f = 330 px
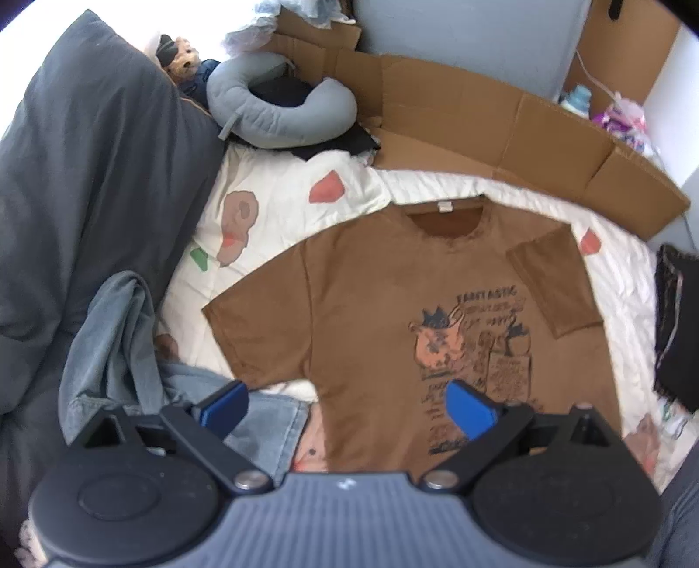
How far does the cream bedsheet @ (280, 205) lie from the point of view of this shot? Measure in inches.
Looks like 21.9in.

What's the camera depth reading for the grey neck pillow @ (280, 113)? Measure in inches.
Looks like 19.7in.

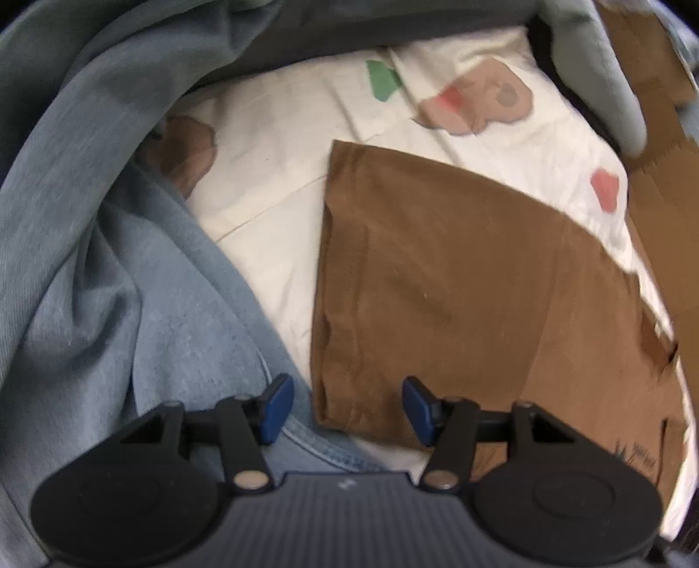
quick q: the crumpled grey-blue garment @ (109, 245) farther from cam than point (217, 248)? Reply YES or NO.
NO

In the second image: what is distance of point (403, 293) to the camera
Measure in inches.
Looks like 7.2in.

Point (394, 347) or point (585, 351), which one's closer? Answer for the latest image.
The closer one is point (394, 347).

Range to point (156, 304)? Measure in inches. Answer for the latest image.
Looks like 4.6in.

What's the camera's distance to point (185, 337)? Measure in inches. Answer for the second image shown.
I'd estimate 4.6in.

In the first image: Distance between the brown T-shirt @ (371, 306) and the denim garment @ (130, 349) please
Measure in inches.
My estimate is 15.6in.

